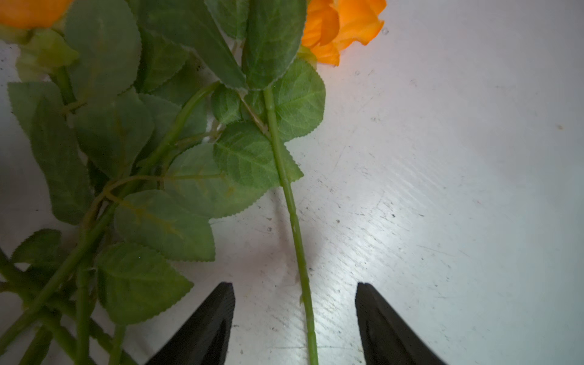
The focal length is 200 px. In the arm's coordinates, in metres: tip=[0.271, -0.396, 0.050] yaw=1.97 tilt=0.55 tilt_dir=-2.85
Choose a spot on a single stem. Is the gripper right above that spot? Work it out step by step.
Single stem: at (292, 221)
Where the gripper would land: (289, 268)
Gap right in the image ≈ 0.001 m
Gap up in the image ≈ 0.029 m
Image right, in the arm's axes = (cos(yaw), sin(yaw)) = (cos(1.97), sin(1.97)) = (-0.389, 0.921)
Image up, in the arm's axes = (-sin(yaw), cos(yaw)) = (-0.921, -0.389)
Move = gap right × image right + gap up × image up = 0.001 × (-0.389, 0.921) + 0.029 × (-0.921, -0.389) = (-0.027, -0.010) m
Target = tip + move = (0.271, -0.396) + (-0.027, -0.010) = (0.244, -0.406) m
Distance to move = √((-0.027)² + (-0.010)²) = 0.029 m
Lined up (within 0.02 m)? 0.029 ≥ 0.02, so no
